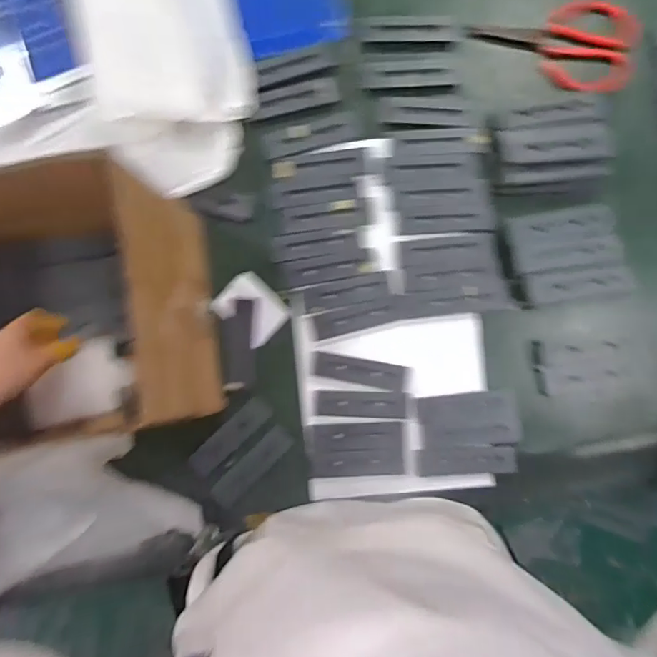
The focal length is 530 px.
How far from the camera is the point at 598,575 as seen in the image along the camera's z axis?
1.273 m

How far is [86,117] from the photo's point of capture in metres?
0.629

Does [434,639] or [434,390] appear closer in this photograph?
[434,639]

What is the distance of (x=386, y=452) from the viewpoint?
603mm

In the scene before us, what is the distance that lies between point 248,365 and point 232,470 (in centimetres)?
12.1

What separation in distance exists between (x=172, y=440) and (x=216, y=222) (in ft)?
0.812

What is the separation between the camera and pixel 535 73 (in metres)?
0.594

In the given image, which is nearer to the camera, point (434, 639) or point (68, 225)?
point (434, 639)

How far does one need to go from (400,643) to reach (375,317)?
38.6 centimetres

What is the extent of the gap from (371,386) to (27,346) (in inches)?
13.47

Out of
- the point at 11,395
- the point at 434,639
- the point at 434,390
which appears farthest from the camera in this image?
the point at 434,390

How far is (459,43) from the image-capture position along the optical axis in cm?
61.8

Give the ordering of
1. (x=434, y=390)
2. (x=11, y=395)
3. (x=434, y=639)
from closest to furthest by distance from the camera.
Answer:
1. (x=434, y=639)
2. (x=11, y=395)
3. (x=434, y=390)

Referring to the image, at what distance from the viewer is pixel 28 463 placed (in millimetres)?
619

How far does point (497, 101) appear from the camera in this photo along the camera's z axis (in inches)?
23.47

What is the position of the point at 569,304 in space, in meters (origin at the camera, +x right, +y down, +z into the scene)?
(0.267, -0.026, 0.577)

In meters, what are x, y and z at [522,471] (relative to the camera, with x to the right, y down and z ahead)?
(0.501, 0.368, 1.327)

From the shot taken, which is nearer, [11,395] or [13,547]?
[11,395]

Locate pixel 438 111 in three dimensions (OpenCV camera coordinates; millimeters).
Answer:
(127, -247, 614)

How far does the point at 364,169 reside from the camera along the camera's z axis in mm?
628

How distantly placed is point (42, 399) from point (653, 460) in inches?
28.29

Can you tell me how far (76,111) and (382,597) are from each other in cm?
61.4

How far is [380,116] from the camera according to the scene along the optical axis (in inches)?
24.65
